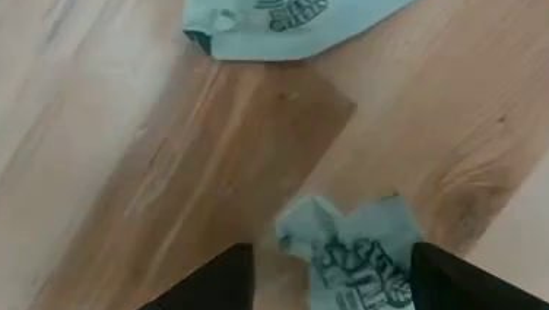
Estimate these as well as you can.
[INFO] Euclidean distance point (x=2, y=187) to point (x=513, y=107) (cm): 12.1
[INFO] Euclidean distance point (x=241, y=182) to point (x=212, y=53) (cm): 3.0
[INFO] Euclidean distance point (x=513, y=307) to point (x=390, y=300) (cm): 4.4
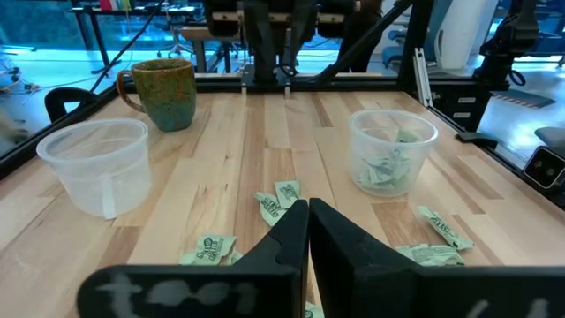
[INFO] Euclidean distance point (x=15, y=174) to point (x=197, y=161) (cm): 25.6
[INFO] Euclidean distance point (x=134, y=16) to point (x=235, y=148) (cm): 439.4
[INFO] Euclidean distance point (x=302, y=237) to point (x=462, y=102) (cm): 89.7
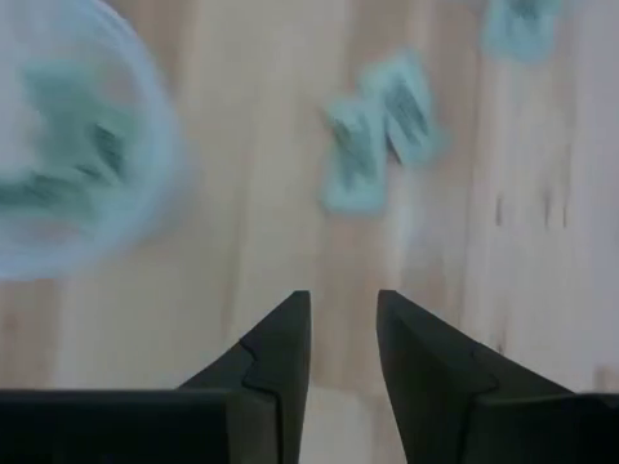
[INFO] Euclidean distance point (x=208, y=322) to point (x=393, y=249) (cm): 11.2
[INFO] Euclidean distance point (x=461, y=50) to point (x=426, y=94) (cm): 3.3
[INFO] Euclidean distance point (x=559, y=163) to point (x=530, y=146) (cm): 1.9
